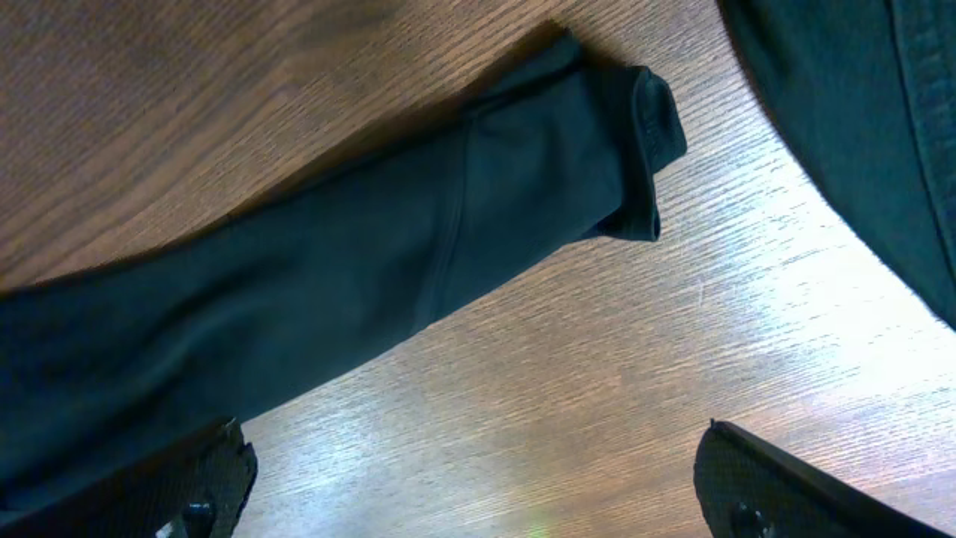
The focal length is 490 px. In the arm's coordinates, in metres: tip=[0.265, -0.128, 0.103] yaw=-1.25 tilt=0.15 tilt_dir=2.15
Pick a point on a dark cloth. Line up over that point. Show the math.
Dark cloth: pixel (174, 341)
Spot straight below the gripper: (514, 234)
Offset right in the image ≈ -0.169 m
Offset up in the image ≈ -0.070 m
Image right, in the arm's axes = (cos(yaw), sin(yaw)) = (cos(-1.25), sin(-1.25)) = (0.315, -0.949)
Image up, in the arm's axes = (-sin(yaw), cos(yaw)) = (0.949, 0.315)
Move = offset right × image right + offset up × image up = -0.169 × (0.315, -0.949) + (-0.070) × (0.949, 0.315) = (-0.120, 0.138) m
Target = tip + move = (0.265, -0.128) + (-0.120, 0.138) = (0.145, 0.010) m
Length of the move = √((-0.120)² + 0.138²) = 0.183 m
Lined up to begin with (within 0.02 m)? 0.183 ≥ 0.02, so no
